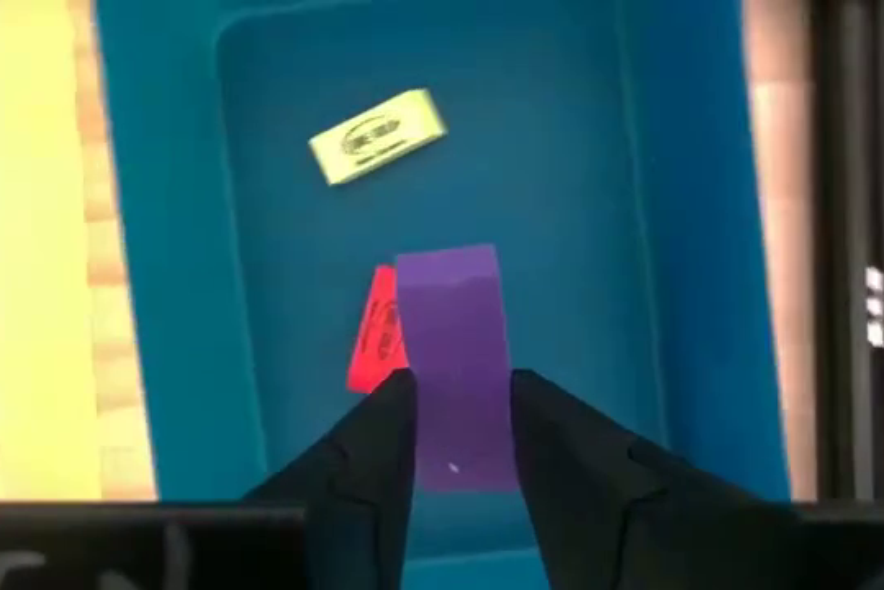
The gripper needs to line up with the yellow-green eraser near (400,125); what side-to-side move does that take? In centimetres, please. Just the number. Use signs: + is right.
-2
find the forward offset of the yellow-green eraser near (400,125) from the fingertips along the tool axis
In centimetres, please. Just the number.
13
Vertical misalignment, gripper frame, to the yellow-green eraser near (400,125): how much and which way? In centimetres, please. Just the number. Count up as positive.
4
